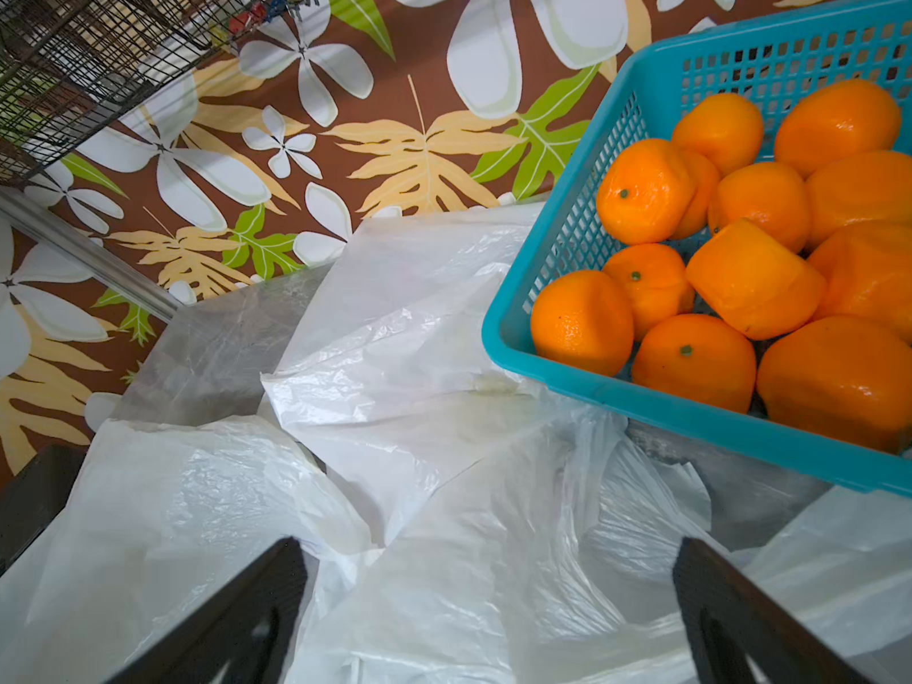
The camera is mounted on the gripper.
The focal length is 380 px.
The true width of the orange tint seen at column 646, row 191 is 6.5 cm.
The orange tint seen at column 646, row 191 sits 28.8 cm from the camera.
